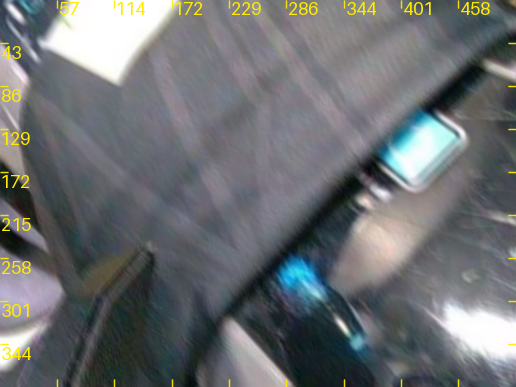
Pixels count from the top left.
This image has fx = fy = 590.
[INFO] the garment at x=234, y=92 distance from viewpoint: 16cm.
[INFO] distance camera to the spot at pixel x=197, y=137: 16cm.
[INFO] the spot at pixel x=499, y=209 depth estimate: 13cm.
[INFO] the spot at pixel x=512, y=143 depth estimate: 14cm.
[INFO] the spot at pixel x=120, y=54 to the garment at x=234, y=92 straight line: 5cm.
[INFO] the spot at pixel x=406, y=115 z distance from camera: 14cm.
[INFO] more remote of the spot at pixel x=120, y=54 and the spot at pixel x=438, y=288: The spot at pixel x=120, y=54.
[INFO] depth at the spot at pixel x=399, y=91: 14cm.
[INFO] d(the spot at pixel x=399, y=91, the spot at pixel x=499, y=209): 4cm.
